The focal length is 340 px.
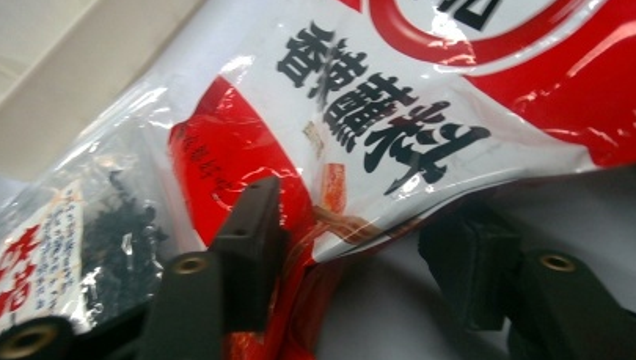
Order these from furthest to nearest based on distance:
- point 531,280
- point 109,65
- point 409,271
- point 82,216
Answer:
point 109,65 → point 82,216 → point 409,271 → point 531,280

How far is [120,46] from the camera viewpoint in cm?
23.3

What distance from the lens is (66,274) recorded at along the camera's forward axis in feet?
0.447

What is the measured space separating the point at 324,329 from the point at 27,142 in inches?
8.79

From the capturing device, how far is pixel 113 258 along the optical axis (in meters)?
0.133

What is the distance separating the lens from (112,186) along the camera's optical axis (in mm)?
169

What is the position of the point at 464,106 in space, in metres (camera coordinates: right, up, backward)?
(0.035, 0.018, -0.081)

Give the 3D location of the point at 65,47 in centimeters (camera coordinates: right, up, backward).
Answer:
(-15.4, 8.1, -20.8)

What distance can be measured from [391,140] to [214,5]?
233 mm

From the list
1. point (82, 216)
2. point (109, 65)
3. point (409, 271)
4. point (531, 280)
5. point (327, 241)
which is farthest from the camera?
point (109, 65)

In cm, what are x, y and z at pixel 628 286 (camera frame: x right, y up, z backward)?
(7.7, -2.6, -8.3)

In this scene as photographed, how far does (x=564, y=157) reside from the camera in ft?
0.221

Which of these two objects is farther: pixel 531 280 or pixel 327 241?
pixel 327 241

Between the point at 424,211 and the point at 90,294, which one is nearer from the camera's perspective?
the point at 424,211

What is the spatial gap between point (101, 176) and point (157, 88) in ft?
0.263

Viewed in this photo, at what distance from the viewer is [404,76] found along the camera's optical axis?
0.315 feet

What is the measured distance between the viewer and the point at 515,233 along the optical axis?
2.71 inches

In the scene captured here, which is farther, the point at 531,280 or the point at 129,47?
the point at 129,47

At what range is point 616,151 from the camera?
0.066 metres

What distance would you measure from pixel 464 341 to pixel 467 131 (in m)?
0.057

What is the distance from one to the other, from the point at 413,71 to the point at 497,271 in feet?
0.185

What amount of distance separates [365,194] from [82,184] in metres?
0.160

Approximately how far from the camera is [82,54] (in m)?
0.217
